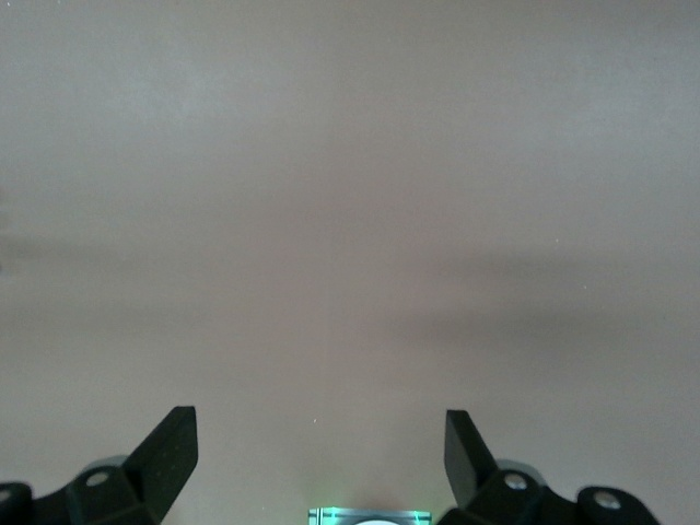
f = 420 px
depth of point <431, 127>
Measure in cm. Format: JSON
Answer:
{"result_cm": 52.1}
What's the distance between point <431, 127> and point <347, 78>, in cm? Format: JSON
Answer:
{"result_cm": 11.8}
Say the depth of point <543, 35>. Measure in cm. Format: JSON
Answer:
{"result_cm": 49.6}
